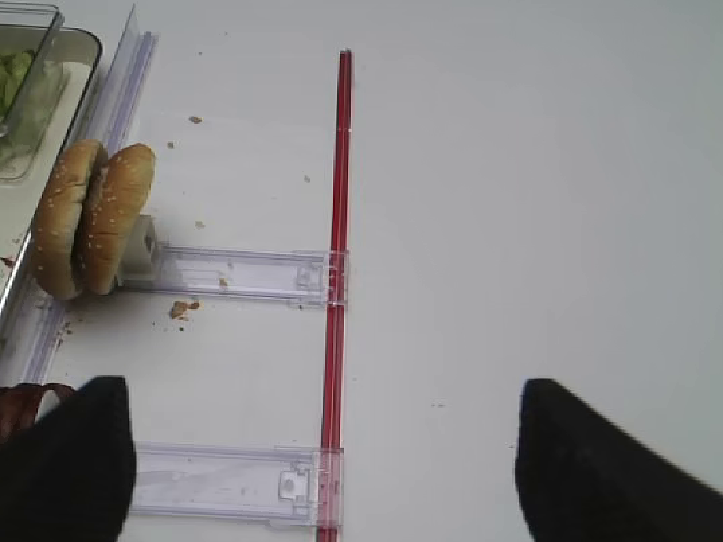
**Question:** Does the end effector need a leftward or rightward shift to align with the sesame bun at (61, 206)?
**Answer:** Left

**Question:** How far must you still advance to be level with the sesame bun at (61, 206)? A rough figure will do.
**Answer:** 215 millimeters

